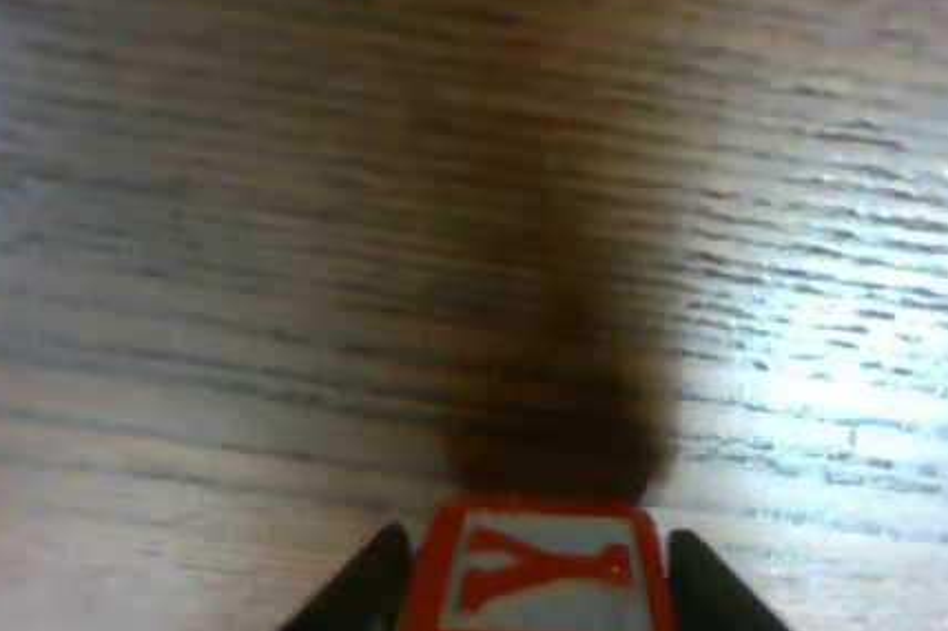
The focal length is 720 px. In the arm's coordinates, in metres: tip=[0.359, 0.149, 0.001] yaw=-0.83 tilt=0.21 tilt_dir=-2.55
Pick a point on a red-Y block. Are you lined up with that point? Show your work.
Red-Y block: pixel (537, 578)
Spot straight below the gripper: (535, 508)
Offset right in the picture ≈ 0.001 m
Offset up in the picture ≈ 0.016 m (measured in the arm's xy plane; from this camera angle, the point appears below the landing spot)
Picture right, in the arm's axes = (cos(yaw), sin(yaw)) = (cos(-0.83), sin(-0.83)) = (0.675, -0.738)
Picture up, in the arm's axes = (-sin(yaw), cos(yaw)) = (0.738, 0.675)
Move = offset right × picture right + offset up × picture up = 0.001 × (0.675, -0.738) + 0.016 × (0.738, 0.675) = (0.012, 0.010) m
New position = tip + move = (0.359, 0.149) + (0.012, 0.010) = (0.371, 0.159) m
Length of the move = √(0.012² + 0.010²) = 0.016 m
Lined up (within 0.02 m)? 0.016 < 0.02, so yes
